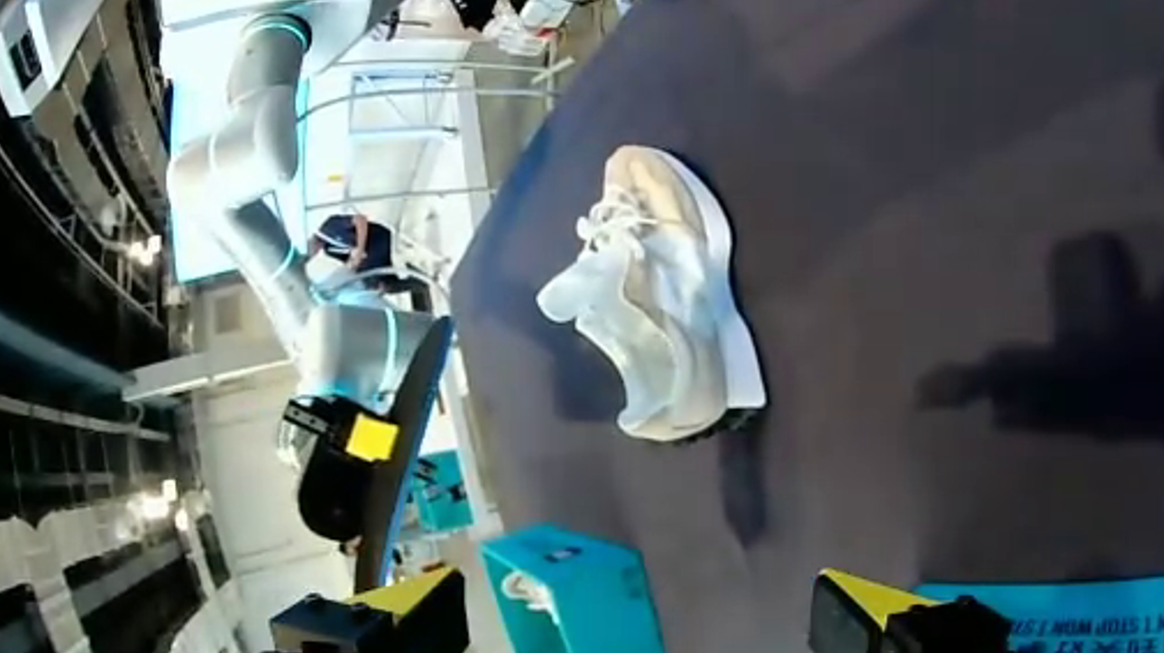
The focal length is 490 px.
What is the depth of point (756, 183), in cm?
37.9
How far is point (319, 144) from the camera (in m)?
2.769
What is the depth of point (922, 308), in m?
0.286
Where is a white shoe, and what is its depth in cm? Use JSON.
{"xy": [647, 289], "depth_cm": 37.4}
